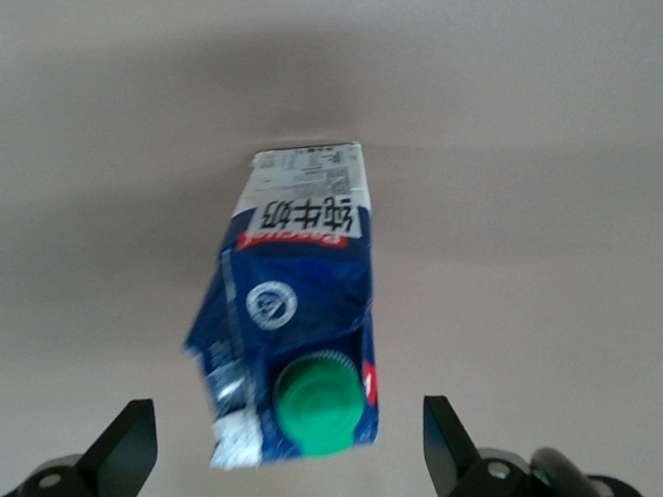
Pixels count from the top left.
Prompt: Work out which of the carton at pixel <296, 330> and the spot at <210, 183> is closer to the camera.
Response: The carton at pixel <296, 330>.

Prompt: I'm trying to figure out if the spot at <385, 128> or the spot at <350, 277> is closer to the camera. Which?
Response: The spot at <350, 277>.

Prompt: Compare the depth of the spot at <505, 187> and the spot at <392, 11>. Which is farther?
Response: The spot at <505, 187>.

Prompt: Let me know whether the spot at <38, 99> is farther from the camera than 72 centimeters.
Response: No.

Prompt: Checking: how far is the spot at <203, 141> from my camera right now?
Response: 31.7 centimeters.

